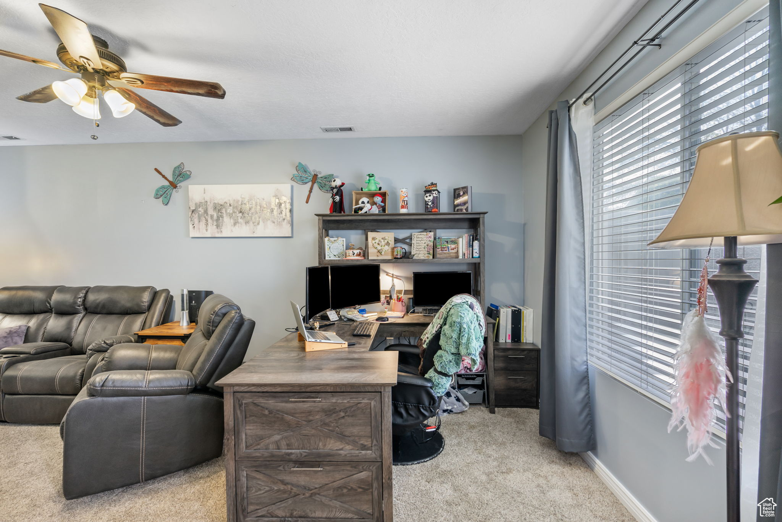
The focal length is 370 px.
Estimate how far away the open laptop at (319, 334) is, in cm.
210.5
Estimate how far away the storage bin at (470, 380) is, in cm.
318.8
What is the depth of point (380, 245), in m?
3.395
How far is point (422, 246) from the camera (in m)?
3.314
